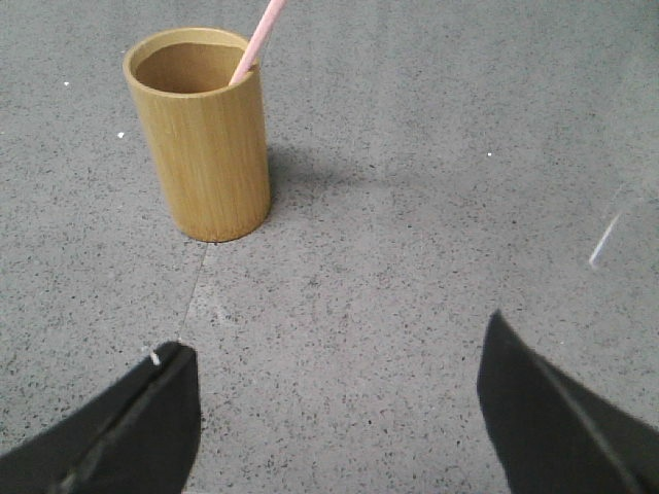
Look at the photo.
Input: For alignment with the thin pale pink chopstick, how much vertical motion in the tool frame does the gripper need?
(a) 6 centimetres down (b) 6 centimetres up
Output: (b)
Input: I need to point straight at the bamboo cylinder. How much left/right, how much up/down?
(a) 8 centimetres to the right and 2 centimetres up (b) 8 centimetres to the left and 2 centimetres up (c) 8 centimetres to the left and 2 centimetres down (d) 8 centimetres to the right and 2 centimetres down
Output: (b)
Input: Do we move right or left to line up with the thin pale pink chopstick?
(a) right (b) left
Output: (b)
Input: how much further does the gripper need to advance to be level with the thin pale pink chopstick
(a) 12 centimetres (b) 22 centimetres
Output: (b)
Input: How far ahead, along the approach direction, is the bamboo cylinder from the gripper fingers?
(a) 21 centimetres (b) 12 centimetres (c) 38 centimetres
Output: (a)
